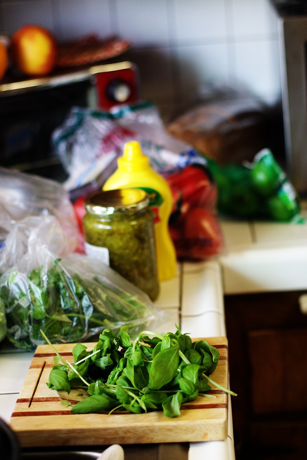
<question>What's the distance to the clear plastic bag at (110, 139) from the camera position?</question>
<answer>Estimated at 1.37 m.</answer>
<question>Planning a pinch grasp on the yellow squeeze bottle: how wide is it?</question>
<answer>Maybe 0.10 m.</answer>
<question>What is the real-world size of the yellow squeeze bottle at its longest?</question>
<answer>Roughly 0.20 m.</answer>
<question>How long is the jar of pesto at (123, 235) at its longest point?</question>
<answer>Roughly 0.16 m at its longest.</answer>
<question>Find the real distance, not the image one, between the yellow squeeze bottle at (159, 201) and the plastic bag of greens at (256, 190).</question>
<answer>My estimate is 0.26 m.</answer>
